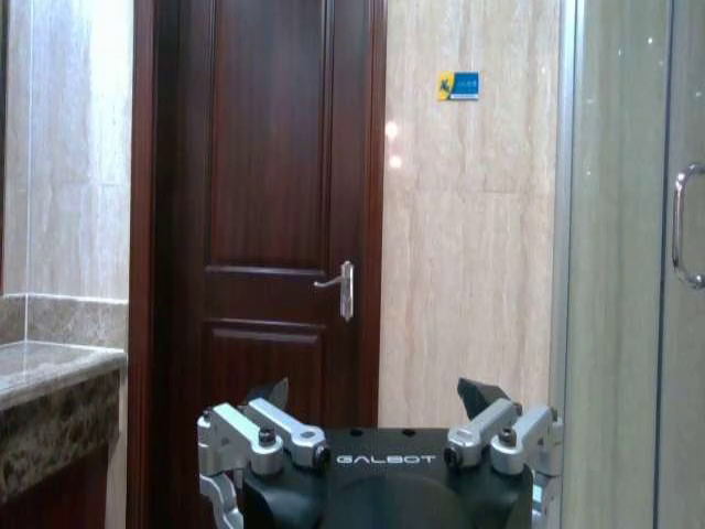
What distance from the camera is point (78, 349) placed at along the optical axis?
1116 mm

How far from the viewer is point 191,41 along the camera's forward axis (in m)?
1.261

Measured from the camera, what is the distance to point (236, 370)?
1220 millimetres

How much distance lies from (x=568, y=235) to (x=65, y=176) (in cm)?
160.0

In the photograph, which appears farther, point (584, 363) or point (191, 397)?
point (191, 397)

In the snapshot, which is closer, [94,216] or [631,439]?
[631,439]

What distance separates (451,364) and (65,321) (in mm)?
1244

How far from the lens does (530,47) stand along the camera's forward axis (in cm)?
105.8

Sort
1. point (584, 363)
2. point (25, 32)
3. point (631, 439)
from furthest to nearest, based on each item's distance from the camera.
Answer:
point (25, 32) > point (584, 363) > point (631, 439)

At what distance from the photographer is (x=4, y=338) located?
1.110 m

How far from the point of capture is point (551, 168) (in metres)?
1.043

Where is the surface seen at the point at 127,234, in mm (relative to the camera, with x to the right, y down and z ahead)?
(-756, -82, 1169)

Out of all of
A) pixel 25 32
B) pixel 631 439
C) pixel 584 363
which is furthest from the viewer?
pixel 25 32

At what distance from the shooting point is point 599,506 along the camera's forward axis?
0.797 m

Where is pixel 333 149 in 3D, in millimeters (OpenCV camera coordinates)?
(-77, -300, 1203)

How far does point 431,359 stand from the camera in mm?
1060

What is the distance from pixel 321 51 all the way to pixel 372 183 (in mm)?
426

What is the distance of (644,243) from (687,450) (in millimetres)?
292

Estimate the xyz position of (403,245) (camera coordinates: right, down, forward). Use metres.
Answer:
(0.144, -0.051, 1.078)

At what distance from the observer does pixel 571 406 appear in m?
0.979

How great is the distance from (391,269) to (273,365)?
47.5 centimetres

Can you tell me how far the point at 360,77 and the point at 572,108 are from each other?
0.644 meters
